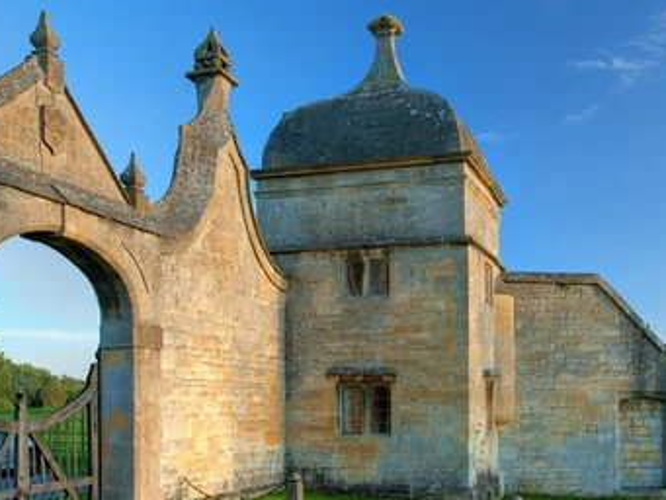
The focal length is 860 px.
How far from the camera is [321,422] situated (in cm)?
1580

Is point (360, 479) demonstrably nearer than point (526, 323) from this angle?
Yes

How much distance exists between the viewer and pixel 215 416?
13.3 m

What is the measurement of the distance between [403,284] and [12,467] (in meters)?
7.66

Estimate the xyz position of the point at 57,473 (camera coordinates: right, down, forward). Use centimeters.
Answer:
(-329, 268, 1045)

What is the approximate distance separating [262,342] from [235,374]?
1237 mm

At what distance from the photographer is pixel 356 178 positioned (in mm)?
16362

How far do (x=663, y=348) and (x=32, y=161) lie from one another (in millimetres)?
13433

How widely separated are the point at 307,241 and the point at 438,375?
3615 millimetres

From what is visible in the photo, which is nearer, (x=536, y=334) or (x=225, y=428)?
(x=225, y=428)

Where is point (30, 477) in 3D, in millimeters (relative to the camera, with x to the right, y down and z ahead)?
(-3431, 2586, 9938)

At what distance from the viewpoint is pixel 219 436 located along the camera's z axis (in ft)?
44.0

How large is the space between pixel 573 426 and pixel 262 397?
23.4 feet

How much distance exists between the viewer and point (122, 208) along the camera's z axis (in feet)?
36.9

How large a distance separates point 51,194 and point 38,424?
2.65m

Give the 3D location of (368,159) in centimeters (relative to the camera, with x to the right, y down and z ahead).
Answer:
(66, -169, 1615)

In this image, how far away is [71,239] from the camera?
10227mm

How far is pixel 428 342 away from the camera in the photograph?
50.7 ft

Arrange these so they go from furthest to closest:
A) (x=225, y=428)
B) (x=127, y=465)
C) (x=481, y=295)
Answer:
(x=481, y=295) > (x=225, y=428) > (x=127, y=465)

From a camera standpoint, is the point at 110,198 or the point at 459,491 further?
the point at 459,491

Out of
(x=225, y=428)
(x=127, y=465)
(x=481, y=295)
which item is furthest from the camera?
(x=481, y=295)

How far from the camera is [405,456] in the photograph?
15.3m

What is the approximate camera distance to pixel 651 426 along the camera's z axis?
1798cm
